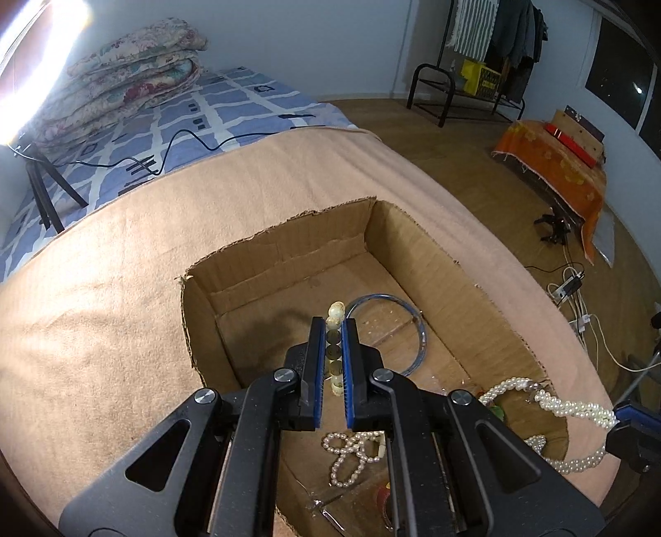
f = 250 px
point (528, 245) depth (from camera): 0.774 meters
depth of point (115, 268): 0.207 meters
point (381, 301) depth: 0.209 meters
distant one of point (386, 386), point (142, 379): point (142, 379)
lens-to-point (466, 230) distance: 0.288 meters
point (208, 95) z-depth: 0.612 meters
